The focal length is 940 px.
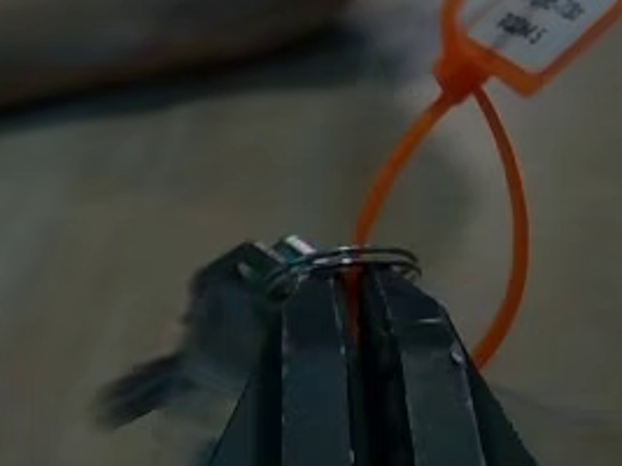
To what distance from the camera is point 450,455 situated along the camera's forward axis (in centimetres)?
7.5

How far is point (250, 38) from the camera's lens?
420 millimetres

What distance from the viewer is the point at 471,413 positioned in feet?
0.26

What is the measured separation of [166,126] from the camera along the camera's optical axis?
40.7cm

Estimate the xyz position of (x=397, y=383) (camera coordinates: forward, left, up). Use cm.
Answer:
(8.4, -0.8, -1.3)

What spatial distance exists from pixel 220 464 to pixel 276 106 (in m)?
0.35

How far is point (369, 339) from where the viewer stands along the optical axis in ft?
0.31

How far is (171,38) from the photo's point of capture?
1.331 ft

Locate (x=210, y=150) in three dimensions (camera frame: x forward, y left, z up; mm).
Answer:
(392, 42, 35)

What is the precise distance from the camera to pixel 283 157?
1.269ft

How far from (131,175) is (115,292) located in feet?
0.23

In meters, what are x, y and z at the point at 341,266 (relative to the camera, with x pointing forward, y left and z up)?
(0.117, -0.004, -0.004)

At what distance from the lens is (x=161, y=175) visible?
0.38m

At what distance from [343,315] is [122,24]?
1.081ft

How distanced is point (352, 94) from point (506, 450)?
13.96 inches

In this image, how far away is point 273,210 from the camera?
1.183 feet
